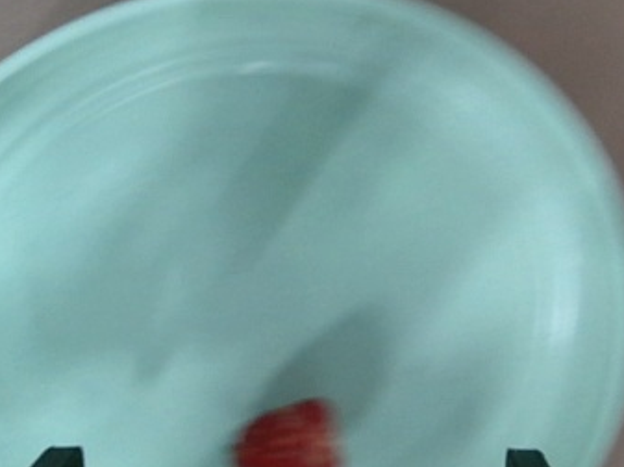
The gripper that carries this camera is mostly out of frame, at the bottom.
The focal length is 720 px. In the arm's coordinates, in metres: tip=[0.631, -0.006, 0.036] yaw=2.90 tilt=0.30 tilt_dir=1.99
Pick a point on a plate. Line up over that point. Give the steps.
Plate: at (115, 204)
Going straight down, the gripper lands at: (279, 377)
Offset right in the picture: about -0.038 m
Offset up in the picture: about 0.053 m
Picture right, in the arm's axes = (cos(yaw), sin(yaw)) = (cos(2.90), sin(2.90)) = (-0.971, 0.239)
Picture up, in the arm's axes = (-sin(yaw), cos(yaw)) = (-0.239, -0.971)
Move = offset right * picture right + offset up * picture up = -0.038 * (-0.971, 0.239) + 0.053 * (-0.239, -0.971) = (0.024, -0.061) m
Target = tip + move = (0.631, -0.006) + (0.024, -0.061) = (0.655, -0.067) m
Distance to move = sqrt(0.024^2 + (-0.061)^2) = 0.066 m
Lined up before moving (within 0.02 m)? 0.066 >= 0.02, so no
